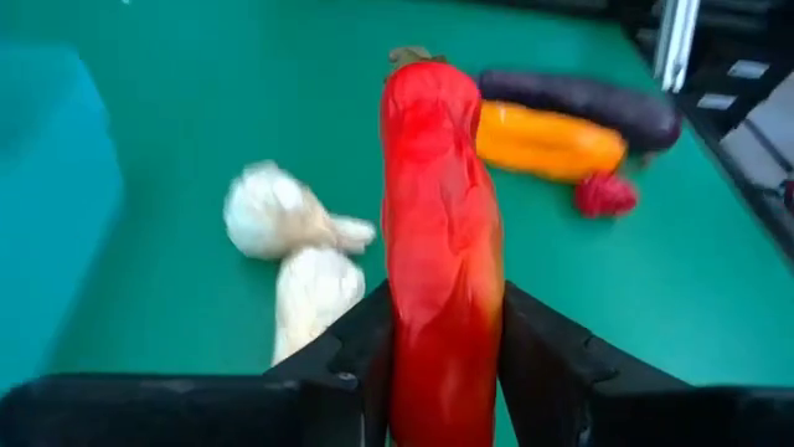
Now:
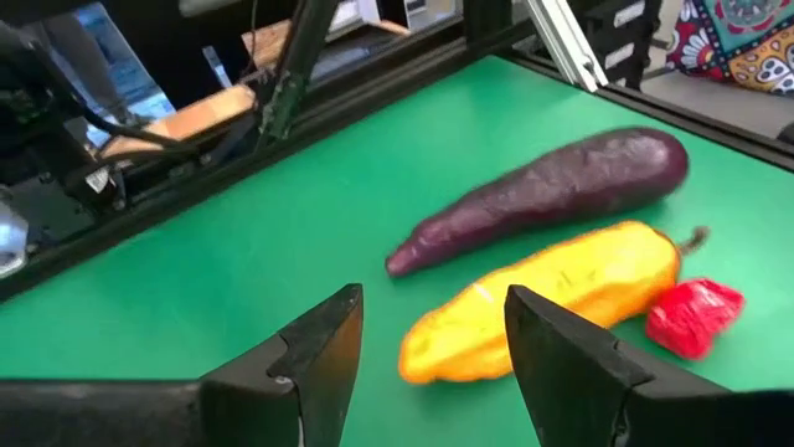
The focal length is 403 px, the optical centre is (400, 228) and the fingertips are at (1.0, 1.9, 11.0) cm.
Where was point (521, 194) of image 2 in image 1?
[564, 87]
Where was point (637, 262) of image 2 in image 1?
[596, 143]
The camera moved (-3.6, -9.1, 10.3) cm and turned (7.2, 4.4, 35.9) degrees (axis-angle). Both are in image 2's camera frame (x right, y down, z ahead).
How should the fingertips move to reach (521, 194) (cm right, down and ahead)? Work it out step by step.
In image 1: (564, 87)
Lens distortion: small
Without the rotation = (564, 87) rotated by (-7.2, -4.4, -35.9) degrees = (434, 86)
Disparity in y = 86 - 194 = -108 px
Pixels from centre = 86 - 228 = -142 px
Depth = (focal length · move down - pixels from centre · move ahead) / disparity = (403 · (-9.1) - (-142) · 10.3) / (-108) = (-3667.3 - (-1462.6)) / (-108) = -2204.7 / (-108) = 20.4 cm
Right of the camera = (x - centre x) · depth / focal length = (521 - 400) · 20.4 / 403 = 6.1 cm
Down from the camera = (y - centre y) · depth / focal length = (194 - 228) · 20.4 / 403 = -1.7 cm
Offset = (right, down, depth) - fingertips = (6.1, -1.7, 20.4) - (1.0, 1.9, 11.0) = (5.1, -3.6, 9.4) cm
If I closed now, would that point be between the fingertips? no
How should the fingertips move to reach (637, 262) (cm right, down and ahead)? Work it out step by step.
In image 1: (596, 143)
Lens distortion: small
Without the rotation = (596, 143) rotated by (-7.2, -4.4, -35.9) degrees = (489, 110)
Disparity in y = 110 - 262 = -152 px
Pixels from centre = 110 - 228 = -118 px
Depth = (focal length · move down - pixels from centre · move ahead) / disparity = (403 · (-9.1) - (-118) · 10.3) / (-152) = (-3667.3 - (-1215.4)) / (-152) = -2451.9 / (-152) = 16.1 cm
Right of the camera = (x - centre x) · depth / focal length = (637 - 400) · 16.1 / 403 = 9.5 cm
Down from the camera = (y - centre y) · depth / focal length = (262 - 228) · 16.1 / 403 = 1.4 cm
Offset = (right, down, depth) - fingertips = (9.5, 1.4, 16.1) - (1.0, 1.9, 11.0) = (8.5, -0.5, 5.1) cm
If I closed now, would that point be between the fingertips? no
